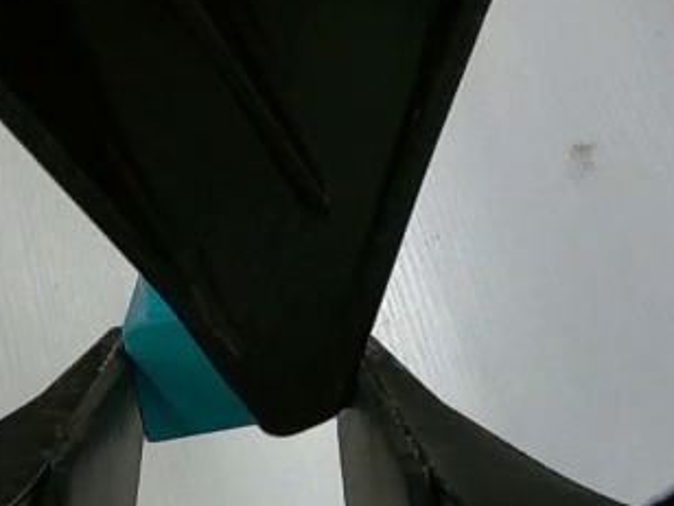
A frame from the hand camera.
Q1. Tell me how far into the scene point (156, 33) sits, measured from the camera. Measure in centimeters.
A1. Around 8.9 cm.

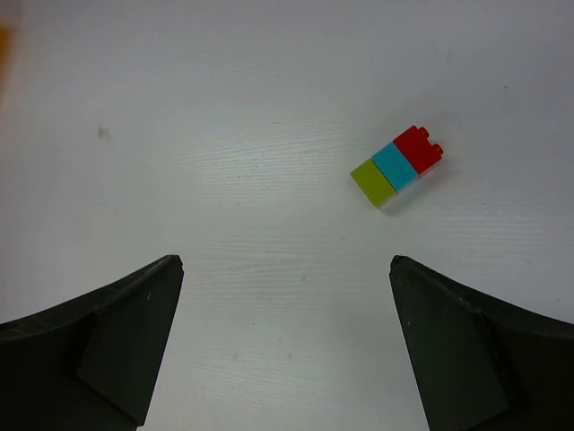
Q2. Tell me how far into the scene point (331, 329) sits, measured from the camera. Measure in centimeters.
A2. Around 29.5 cm.

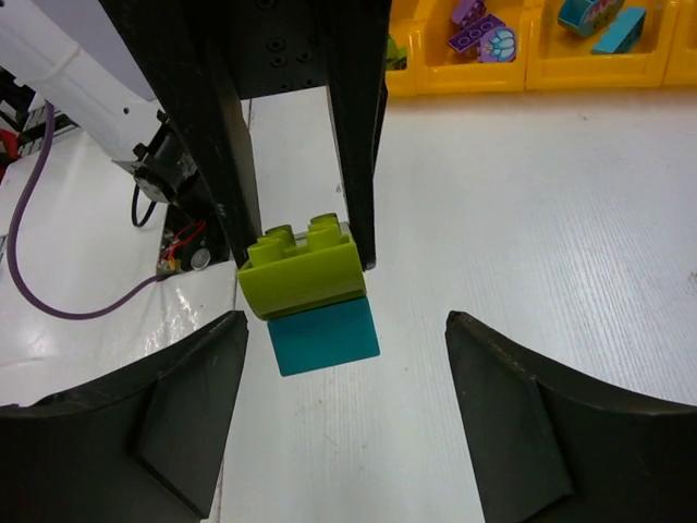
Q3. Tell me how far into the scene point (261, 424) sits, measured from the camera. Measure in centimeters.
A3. Around 42.3 cm.

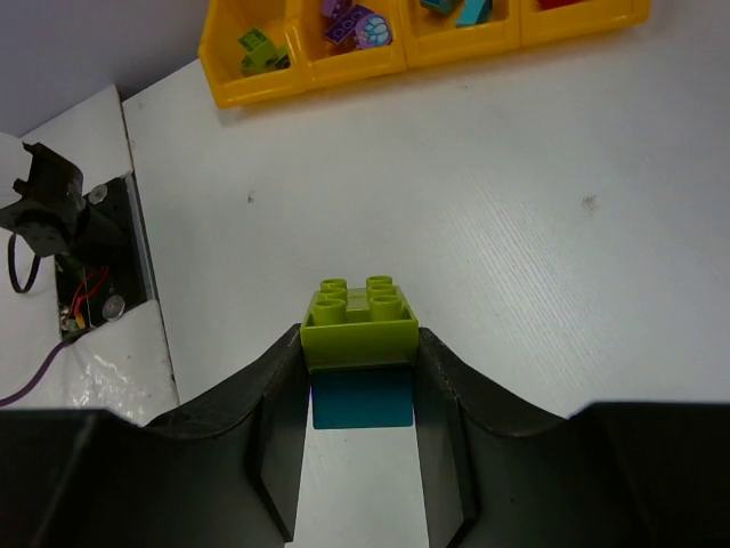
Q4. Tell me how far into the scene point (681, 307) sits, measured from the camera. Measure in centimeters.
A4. Around 35.5 cm.

